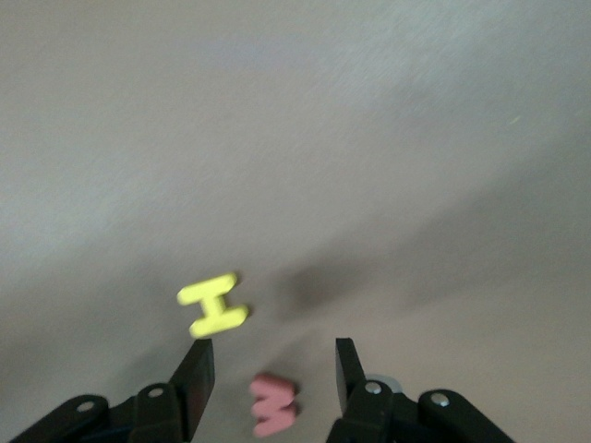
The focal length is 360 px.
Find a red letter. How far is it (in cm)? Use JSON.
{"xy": [274, 404], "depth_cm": 21.0}
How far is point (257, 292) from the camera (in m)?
0.205
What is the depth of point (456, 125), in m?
0.185
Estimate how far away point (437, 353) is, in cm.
20.5
